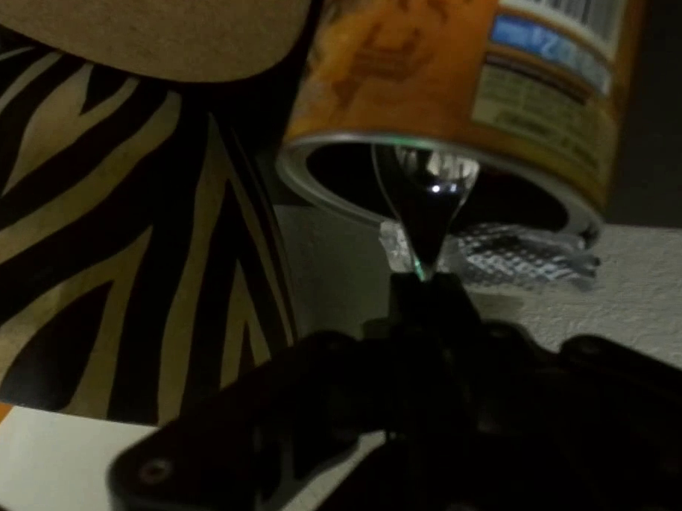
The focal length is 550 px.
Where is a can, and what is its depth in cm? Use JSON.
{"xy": [473, 68], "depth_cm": 9.7}
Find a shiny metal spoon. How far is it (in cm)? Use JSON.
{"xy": [427, 178], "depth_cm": 14.6}
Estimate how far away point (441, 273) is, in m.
0.162
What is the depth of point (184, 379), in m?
0.217
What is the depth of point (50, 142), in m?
0.229
